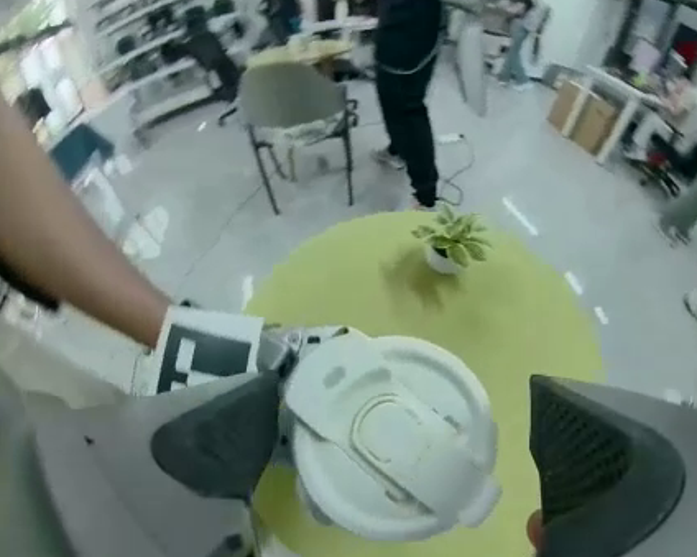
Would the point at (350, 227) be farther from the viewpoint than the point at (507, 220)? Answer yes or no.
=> No
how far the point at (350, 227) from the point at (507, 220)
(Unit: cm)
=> 126.0 centimetres
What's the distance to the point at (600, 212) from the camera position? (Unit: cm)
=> 113.7 centimetres
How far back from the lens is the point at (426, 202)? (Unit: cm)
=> 128.5 centimetres
